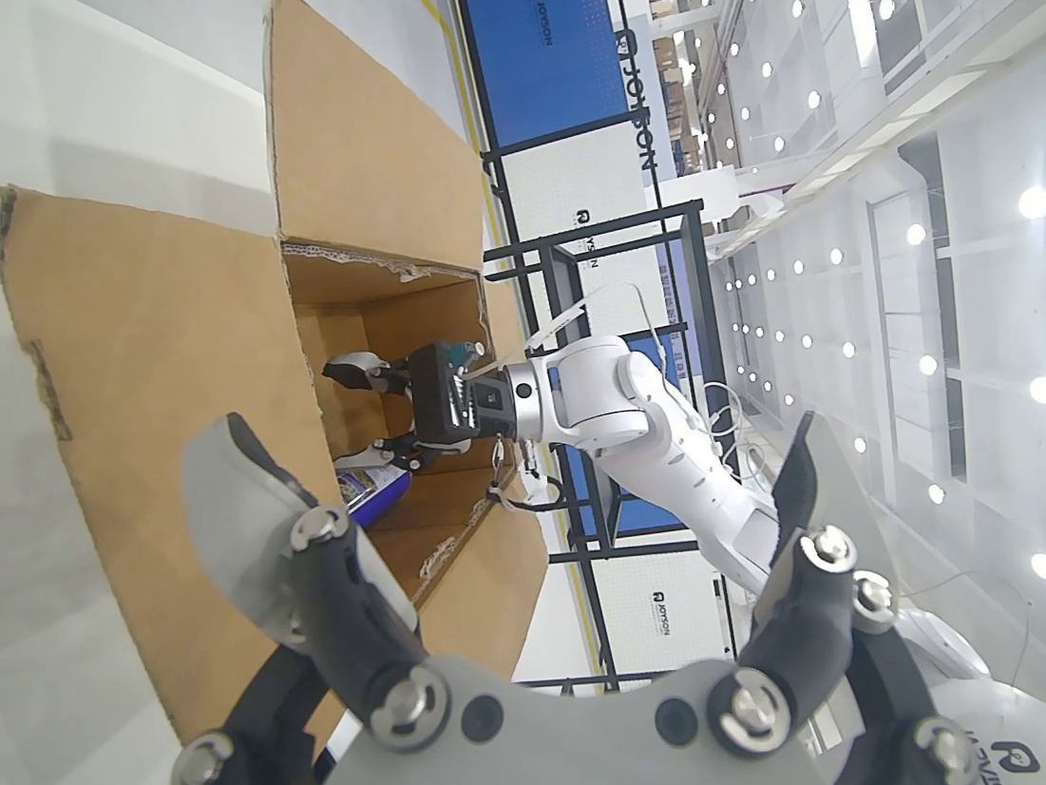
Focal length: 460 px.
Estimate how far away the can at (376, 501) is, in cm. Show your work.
Real size ~ 4.8 cm
Endpoints: (374, 467), (378, 520)
Size in the image = sqrt((378 - 374)**2 + (520 - 467)**2) = 53 px
Depth = focal length * real size / size in the image = 460 * 4.8 / 53 = 41.7 cm
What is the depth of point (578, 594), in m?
3.397
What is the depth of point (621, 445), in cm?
44.0
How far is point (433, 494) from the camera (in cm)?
48.8
